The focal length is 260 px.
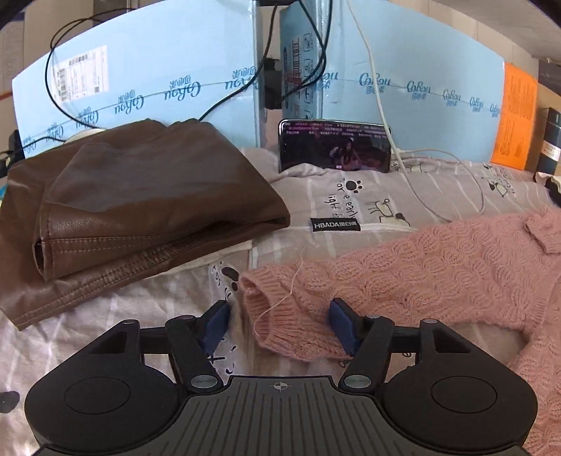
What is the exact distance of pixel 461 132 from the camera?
38.3 cm

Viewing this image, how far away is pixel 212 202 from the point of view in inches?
6.66

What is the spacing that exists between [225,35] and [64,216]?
282 millimetres

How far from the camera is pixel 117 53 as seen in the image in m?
0.239

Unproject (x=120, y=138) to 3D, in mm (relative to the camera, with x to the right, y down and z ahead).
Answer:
(-185, -118, 241)

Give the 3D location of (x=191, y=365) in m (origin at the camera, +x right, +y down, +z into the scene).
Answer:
(-0.026, 0.036, 0.067)

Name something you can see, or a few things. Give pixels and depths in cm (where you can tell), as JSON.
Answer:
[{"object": "white cable", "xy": [407, 178]}, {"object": "phone", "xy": [335, 147], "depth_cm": 32.5}, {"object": "pink knitted sweater", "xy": [438, 277], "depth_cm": 16.9}, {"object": "folded brown leather garment", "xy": [140, 207], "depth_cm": 14.1}, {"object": "grey printed bed sheet", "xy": [351, 196], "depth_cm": 28.1}]

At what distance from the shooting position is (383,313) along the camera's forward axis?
0.148m

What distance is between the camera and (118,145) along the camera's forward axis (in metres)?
0.233

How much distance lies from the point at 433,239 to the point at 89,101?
478 millimetres

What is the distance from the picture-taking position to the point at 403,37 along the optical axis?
263 mm

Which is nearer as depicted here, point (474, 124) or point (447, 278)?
point (447, 278)

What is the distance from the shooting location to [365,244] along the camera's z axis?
0.217 m

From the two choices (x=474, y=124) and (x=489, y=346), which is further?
(x=474, y=124)

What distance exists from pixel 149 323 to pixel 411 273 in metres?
0.182

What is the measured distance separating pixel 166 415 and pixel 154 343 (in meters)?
0.044

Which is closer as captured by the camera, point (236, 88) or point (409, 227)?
point (409, 227)

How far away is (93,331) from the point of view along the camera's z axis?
13.7cm
